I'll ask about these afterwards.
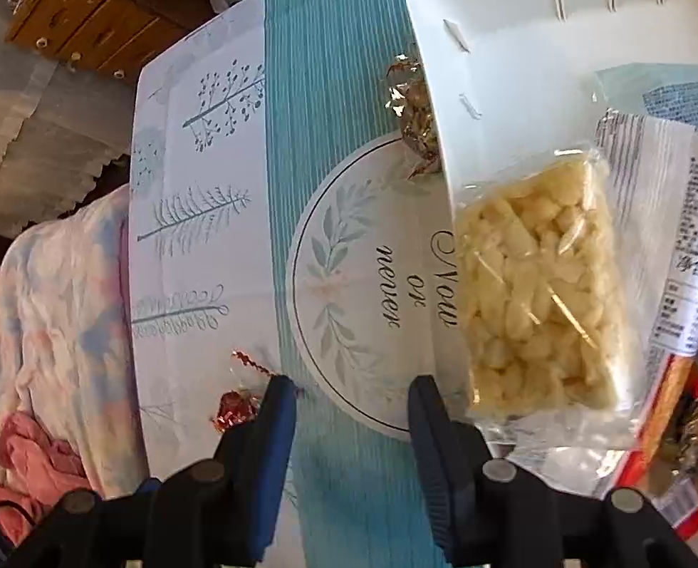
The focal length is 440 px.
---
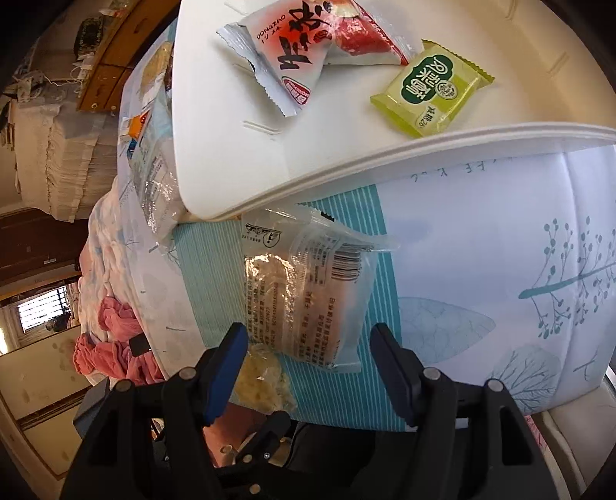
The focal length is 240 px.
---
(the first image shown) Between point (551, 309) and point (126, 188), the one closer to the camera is point (551, 309).
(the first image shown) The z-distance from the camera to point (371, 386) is 11.2 inches.
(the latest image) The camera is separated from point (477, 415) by 2.1 inches.
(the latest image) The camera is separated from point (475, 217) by 4.3 inches.
